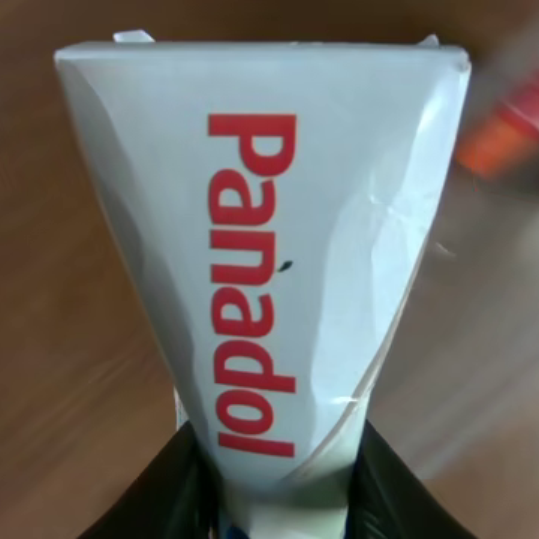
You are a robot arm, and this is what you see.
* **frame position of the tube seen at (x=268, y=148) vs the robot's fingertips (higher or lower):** higher
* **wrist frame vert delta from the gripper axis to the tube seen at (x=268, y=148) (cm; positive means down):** -6
